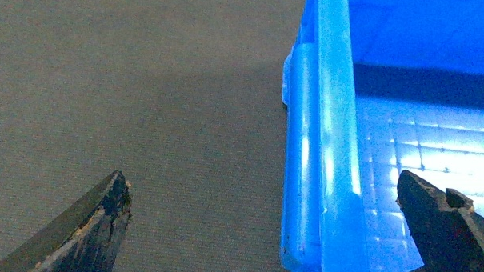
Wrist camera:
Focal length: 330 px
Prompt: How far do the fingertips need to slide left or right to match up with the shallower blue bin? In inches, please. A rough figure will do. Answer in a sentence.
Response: I'd say 5 inches to the right.

